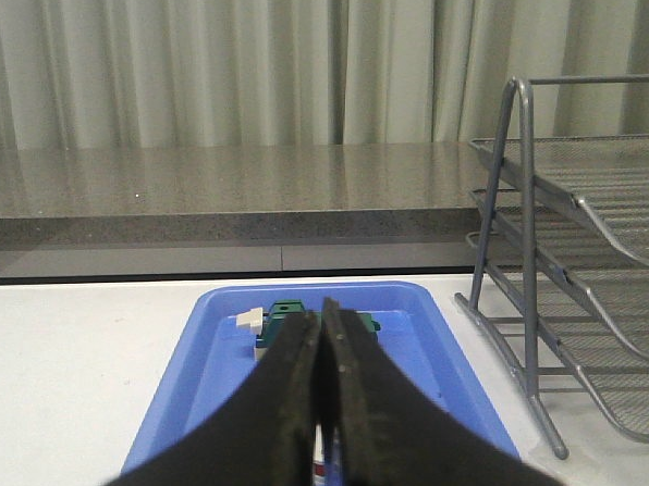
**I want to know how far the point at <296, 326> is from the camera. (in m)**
approx. 0.11m

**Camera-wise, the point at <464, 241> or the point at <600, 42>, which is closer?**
the point at <464, 241>

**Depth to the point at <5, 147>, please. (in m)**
approx. 1.22m

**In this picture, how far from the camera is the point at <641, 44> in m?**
approx. 1.24m

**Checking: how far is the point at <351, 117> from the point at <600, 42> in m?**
approx. 0.60m

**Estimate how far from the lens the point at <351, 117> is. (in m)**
approx. 1.24m

